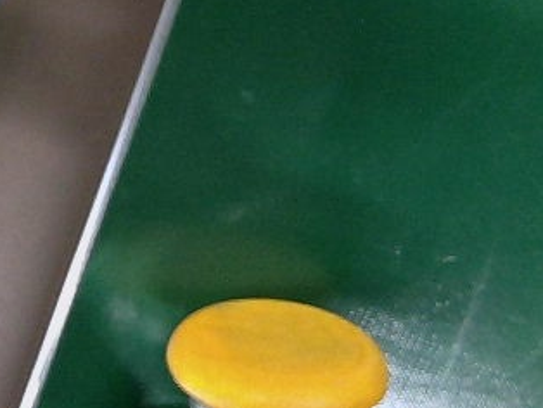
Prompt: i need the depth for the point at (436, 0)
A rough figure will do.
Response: About 0.14 metres.

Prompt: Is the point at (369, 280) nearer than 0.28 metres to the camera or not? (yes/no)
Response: Yes.

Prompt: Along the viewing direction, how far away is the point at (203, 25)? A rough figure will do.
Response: About 0.14 metres.

